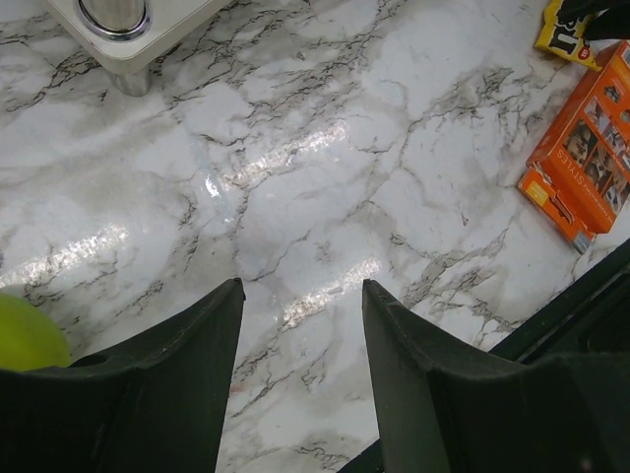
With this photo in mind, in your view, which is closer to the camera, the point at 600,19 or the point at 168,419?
the point at 168,419

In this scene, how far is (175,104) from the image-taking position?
241 millimetres

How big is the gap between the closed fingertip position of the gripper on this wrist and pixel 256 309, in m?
0.113

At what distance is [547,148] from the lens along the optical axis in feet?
1.110

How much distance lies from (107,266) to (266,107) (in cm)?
14.3

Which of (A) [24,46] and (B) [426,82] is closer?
(A) [24,46]

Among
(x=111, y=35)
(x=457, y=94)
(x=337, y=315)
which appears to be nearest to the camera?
(x=111, y=35)

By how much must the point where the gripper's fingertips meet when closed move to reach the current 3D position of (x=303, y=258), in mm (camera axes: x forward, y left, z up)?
(118, 3, 7)

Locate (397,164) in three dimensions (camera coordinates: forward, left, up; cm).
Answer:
(29.9, -6.2, 6.0)

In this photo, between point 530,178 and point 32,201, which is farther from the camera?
point 530,178

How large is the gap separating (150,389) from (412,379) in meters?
0.048

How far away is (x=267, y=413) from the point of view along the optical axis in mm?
252

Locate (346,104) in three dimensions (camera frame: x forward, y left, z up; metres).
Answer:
(0.285, -0.021, 0.101)

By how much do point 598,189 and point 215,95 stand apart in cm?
34.1

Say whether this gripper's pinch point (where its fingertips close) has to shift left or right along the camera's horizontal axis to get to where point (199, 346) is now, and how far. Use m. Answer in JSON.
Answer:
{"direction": "left", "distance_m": 0.023}

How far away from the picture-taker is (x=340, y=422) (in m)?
0.271

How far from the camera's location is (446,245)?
0.313 metres

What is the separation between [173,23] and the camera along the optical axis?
18.0 cm

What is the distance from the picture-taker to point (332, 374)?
0.888ft

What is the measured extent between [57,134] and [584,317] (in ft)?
1.487

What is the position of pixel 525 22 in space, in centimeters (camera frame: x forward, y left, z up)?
(36.1, -19.7, 20.7)

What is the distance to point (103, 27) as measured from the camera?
16.5 cm

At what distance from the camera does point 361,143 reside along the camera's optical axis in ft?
0.947

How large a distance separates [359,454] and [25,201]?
0.268 meters

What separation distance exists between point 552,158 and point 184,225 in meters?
0.307

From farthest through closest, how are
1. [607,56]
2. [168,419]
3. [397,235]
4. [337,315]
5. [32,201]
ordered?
[607,56] > [397,235] > [337,315] > [32,201] > [168,419]

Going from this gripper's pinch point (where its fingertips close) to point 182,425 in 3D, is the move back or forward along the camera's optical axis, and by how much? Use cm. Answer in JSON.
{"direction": "back", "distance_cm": 6.5}
